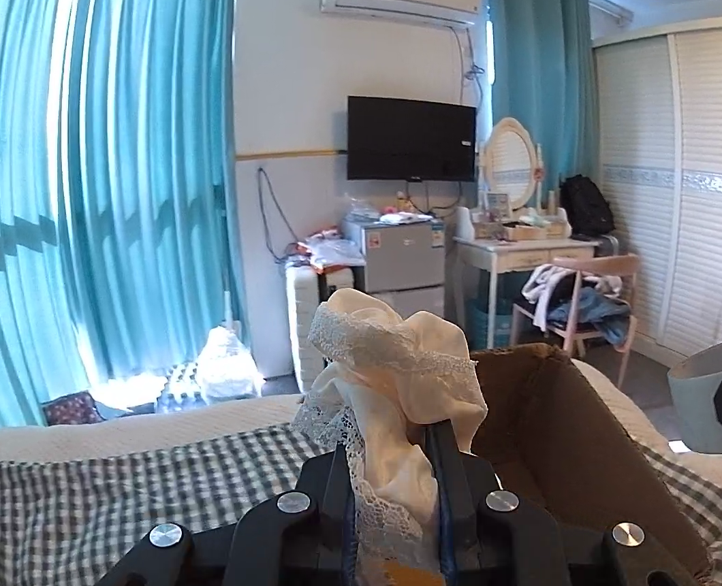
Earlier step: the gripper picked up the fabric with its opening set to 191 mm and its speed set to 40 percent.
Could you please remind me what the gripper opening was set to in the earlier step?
191 mm
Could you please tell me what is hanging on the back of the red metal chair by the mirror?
The chair by the mirror is actually light brown and looks wooden, with clothes piled on its seat.
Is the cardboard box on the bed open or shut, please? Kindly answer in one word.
Open
Between the small fridge at (403, 258) and the spot at pixel (602, 198), what's the distance?
around 4.9ft
i need the depth for the dressing table at (519, 252)
around 6.4ft
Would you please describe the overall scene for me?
This is a sunlit bedroom with teal curtains, a wall-mounted screen, a small fridge, a white table with an oval mirror and a sliding-door wardrobe. In the foreground, a black gripper holds a cream, lace-trimmed piece of fabric above a bed, next to a cardboard box.
